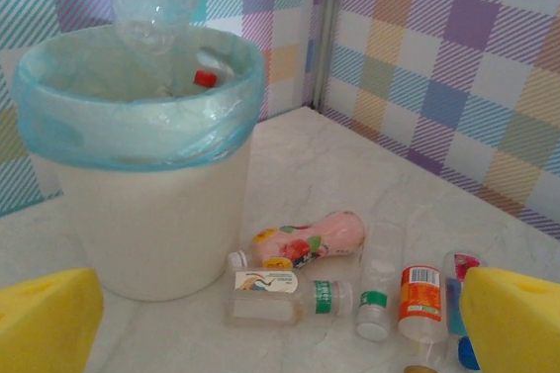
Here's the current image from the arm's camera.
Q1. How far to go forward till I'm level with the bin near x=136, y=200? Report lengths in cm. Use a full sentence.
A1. The remaining forward travel before the fingers are even with the bin near x=136, y=200 is 25.9 centimetres.

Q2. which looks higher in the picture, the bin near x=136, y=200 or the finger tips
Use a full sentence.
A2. The bin near x=136, y=200 is higher in the picture.

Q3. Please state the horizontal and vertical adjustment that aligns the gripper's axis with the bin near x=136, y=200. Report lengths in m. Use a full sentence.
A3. To center the bin near x=136, y=200 on the tool axis, the gripper moves 0.144 metres left and 0.153 metres down.

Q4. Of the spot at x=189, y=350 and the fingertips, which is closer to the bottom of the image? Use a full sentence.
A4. The spot at x=189, y=350 is nearer the bottom of the image than the fingertips.

